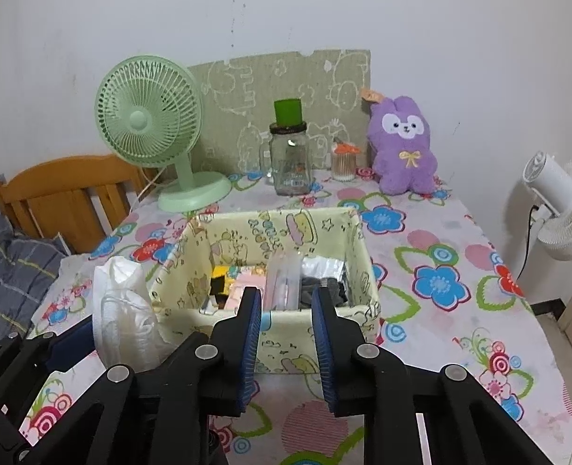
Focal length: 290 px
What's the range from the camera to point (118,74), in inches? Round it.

~15 in

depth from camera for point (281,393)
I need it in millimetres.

~243 mm

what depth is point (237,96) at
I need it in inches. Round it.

~24 in

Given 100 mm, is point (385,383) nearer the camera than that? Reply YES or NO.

YES

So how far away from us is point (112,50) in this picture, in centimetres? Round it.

~54 cm

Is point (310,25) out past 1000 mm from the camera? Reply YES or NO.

NO

